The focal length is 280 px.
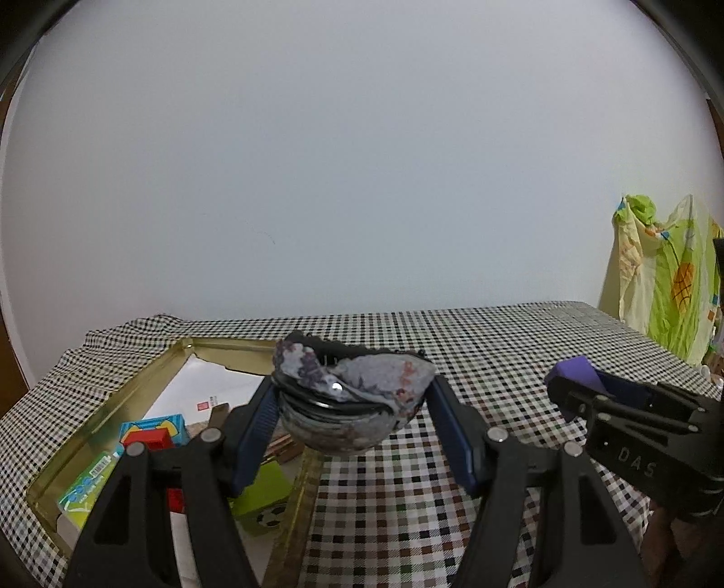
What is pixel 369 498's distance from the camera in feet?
0.491

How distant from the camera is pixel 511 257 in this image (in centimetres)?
46.0

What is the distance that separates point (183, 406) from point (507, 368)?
348mm

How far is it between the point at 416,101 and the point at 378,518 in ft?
1.693

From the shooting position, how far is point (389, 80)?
1.089 ft

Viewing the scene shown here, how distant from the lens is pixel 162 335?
399mm

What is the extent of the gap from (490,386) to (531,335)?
167 millimetres

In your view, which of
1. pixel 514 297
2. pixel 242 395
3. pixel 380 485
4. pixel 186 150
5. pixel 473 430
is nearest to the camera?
pixel 473 430

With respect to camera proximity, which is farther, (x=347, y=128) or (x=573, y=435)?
(x=347, y=128)

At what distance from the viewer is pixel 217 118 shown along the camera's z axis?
33.5 cm

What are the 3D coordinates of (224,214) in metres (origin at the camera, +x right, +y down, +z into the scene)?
(-0.216, -0.154, 0.403)

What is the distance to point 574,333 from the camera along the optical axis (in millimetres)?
350

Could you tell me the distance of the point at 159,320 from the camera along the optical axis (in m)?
0.425

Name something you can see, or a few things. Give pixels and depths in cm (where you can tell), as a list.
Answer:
- blue carton (159, 425)
- green cube (263, 502): 11.5 cm
- gold tin box (95, 421)

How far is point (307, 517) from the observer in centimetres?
13.4

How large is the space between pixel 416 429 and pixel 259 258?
357 mm

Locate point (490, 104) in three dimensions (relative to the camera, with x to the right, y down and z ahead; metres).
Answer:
(0.237, -0.358, 0.348)

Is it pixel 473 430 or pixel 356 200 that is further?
pixel 356 200
